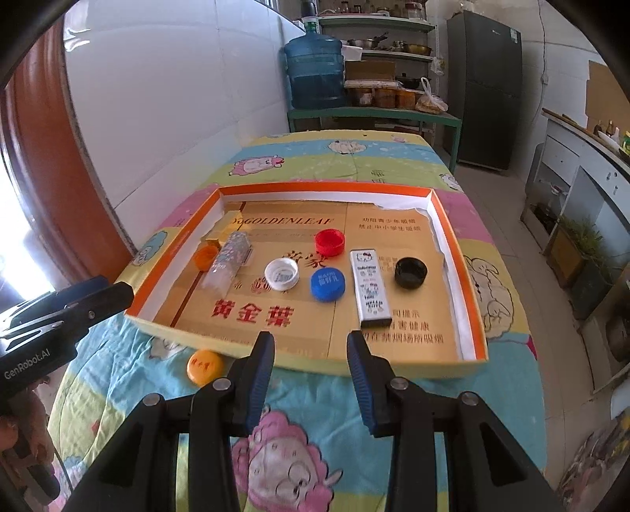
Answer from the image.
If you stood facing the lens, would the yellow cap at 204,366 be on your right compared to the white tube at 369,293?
yes
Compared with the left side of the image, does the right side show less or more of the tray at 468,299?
more
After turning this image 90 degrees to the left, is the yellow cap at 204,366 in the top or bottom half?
bottom
